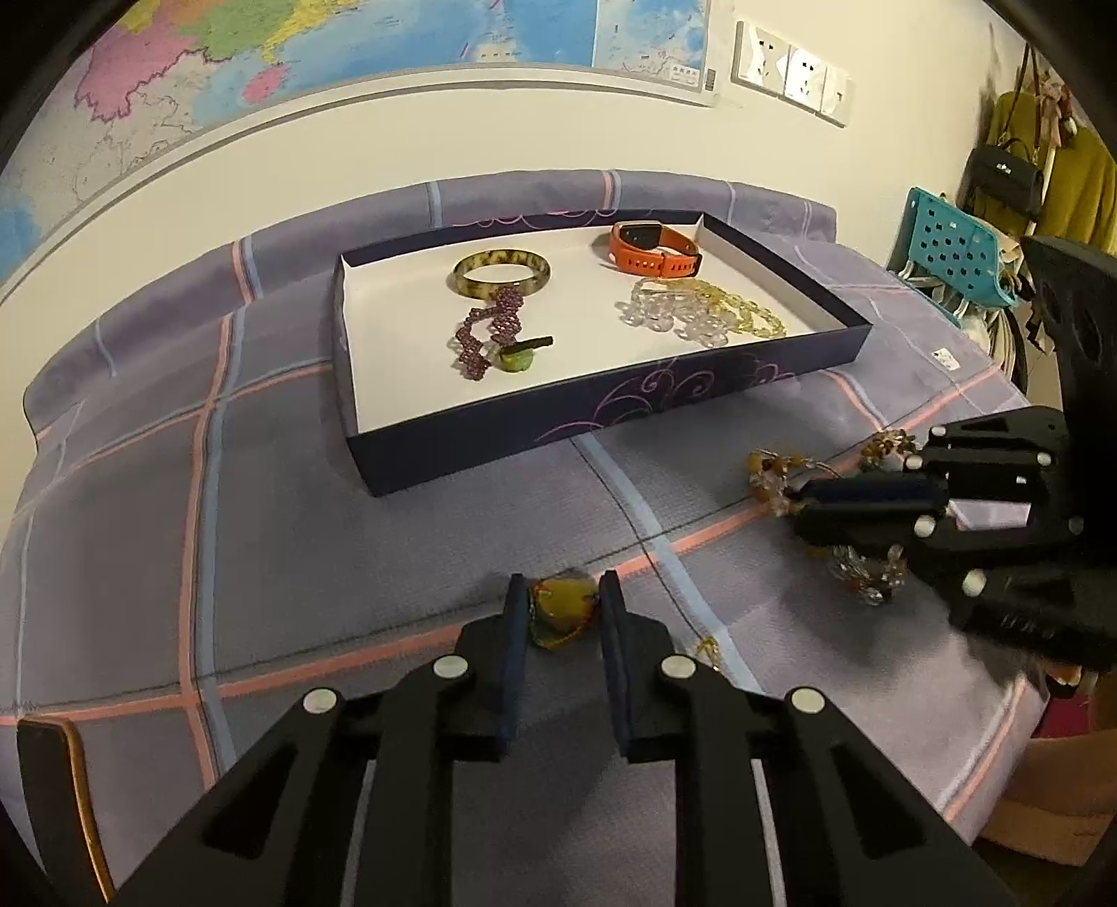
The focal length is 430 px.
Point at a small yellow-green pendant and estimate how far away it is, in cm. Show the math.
Pixel: (562, 607)
Edges: (563, 575), (563, 645)
Size in the image = 645 - 575 = 70 px
Real size ~ 2.1 cm
Distance = focal length * real size / size in the image = 430 * 2.1 / 70 = 12.9 cm
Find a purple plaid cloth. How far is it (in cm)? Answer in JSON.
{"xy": [209, 488], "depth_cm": 14.2}
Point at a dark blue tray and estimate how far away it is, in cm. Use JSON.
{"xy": [628, 412], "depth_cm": 17.4}
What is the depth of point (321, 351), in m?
0.20
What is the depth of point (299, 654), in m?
0.11
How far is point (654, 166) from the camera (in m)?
0.36
